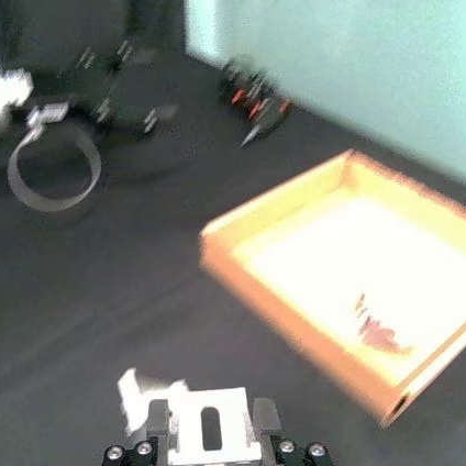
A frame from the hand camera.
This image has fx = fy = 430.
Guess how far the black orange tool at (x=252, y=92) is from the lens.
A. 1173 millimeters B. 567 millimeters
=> B
